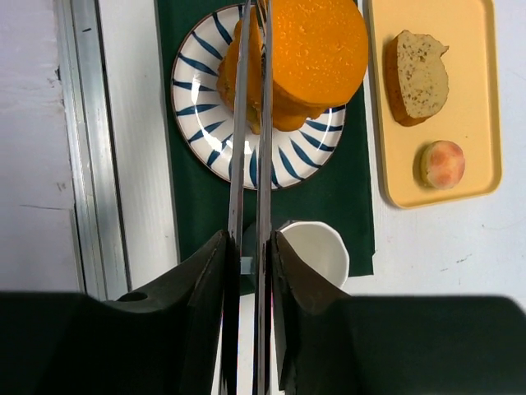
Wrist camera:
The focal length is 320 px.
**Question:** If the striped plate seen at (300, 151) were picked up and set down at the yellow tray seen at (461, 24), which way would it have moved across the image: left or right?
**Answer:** right

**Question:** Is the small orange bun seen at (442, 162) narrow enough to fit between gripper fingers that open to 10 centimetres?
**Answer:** yes

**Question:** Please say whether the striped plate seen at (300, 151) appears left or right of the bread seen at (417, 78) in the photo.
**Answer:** left

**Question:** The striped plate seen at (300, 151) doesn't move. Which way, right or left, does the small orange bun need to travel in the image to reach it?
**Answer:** left

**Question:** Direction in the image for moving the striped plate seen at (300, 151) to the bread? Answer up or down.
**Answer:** up

